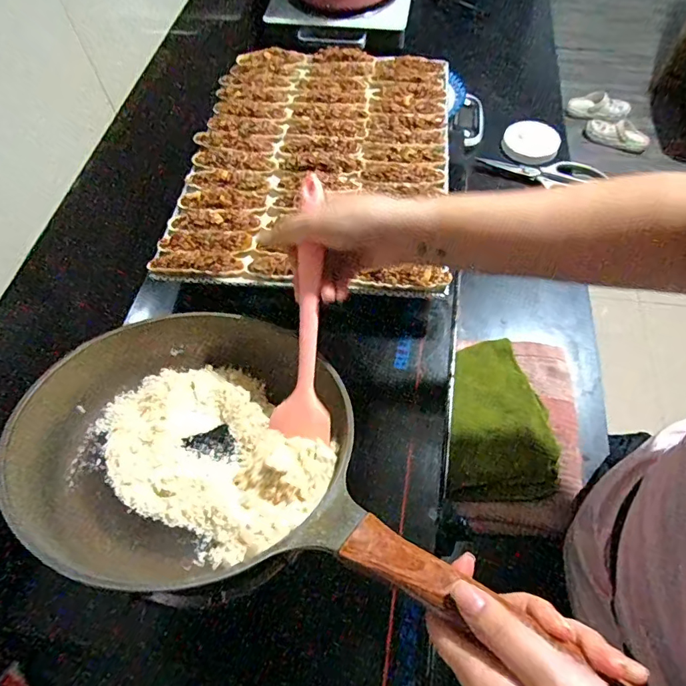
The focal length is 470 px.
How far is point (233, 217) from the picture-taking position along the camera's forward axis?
1.769 feet

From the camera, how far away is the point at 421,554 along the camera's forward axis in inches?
10.71

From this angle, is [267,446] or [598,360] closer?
[267,446]

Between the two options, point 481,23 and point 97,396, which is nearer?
point 97,396

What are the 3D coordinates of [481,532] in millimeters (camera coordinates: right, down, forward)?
(143, 195, 483)

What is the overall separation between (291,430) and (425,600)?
0.549 feet

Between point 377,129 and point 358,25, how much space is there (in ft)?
1.490

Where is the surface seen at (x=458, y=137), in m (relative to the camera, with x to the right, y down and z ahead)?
(0.190, -0.338, 0.773)

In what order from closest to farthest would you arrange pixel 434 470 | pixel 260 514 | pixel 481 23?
pixel 260 514 → pixel 434 470 → pixel 481 23

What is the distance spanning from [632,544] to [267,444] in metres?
0.269

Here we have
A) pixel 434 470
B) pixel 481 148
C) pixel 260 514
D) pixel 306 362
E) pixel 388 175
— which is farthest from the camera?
pixel 481 148

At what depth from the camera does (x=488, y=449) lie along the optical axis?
518 mm

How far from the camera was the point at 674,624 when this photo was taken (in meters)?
0.245

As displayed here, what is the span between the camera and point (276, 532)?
32.5 centimetres

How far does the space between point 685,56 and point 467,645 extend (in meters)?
2.118

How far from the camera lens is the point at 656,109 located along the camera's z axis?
5.948 ft

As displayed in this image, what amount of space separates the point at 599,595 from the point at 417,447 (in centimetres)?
21.0

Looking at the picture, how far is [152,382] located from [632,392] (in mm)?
561

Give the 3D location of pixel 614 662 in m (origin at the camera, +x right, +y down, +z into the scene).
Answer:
(0.130, 0.153, 0.224)

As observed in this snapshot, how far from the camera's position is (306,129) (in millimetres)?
618

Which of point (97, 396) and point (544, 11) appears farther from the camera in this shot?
point (544, 11)

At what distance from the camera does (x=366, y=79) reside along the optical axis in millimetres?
686

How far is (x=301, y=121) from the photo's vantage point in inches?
24.84
